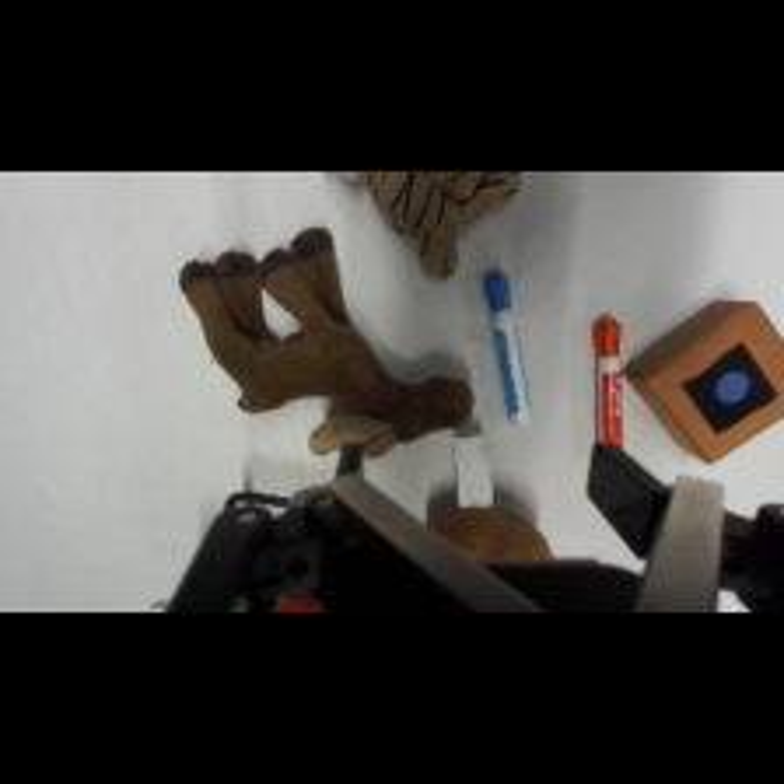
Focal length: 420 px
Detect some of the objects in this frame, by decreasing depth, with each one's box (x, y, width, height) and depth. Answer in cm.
1. red marker: [595, 315, 28, 133], 31.9 cm
2. blue marker: [486, 273, 46, 154], 31.9 cm
3. brown plush toy: [182, 231, 290, 227], 30.9 cm
4. wooden block: [626, 301, 158, 161], 29.8 cm
5. brown plush toy: [364, 172, 158, 108], 25.1 cm

